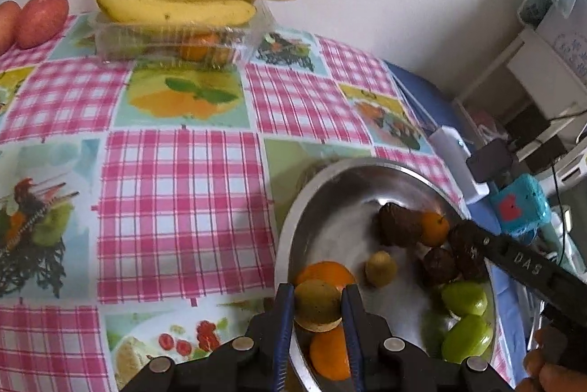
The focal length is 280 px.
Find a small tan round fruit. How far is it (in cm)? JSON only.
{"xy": [380, 268], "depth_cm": 20.1}
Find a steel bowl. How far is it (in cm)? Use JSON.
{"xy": [328, 224], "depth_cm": 21.1}
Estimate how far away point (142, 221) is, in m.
0.151
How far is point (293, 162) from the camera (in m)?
0.221
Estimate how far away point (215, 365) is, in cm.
6.3
